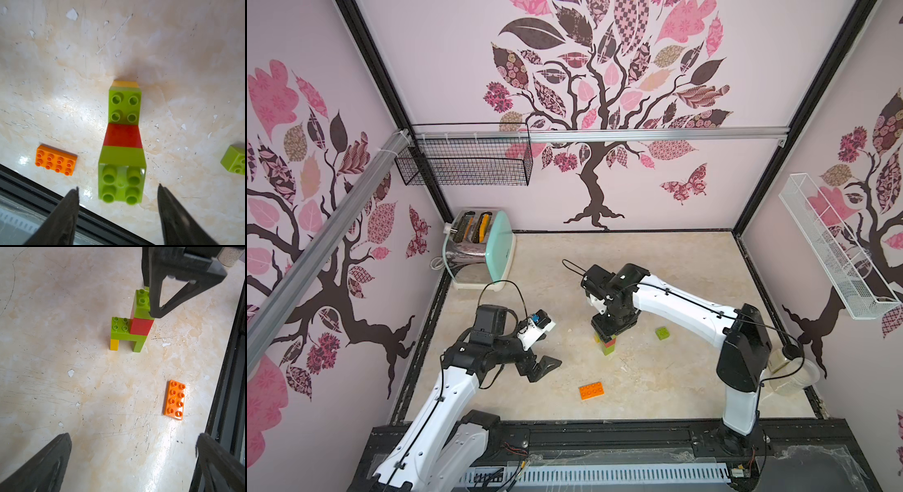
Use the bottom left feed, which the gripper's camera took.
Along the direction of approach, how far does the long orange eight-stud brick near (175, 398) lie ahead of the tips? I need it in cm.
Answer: Estimated 14 centimetres.
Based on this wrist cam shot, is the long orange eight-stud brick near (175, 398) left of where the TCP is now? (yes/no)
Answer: no
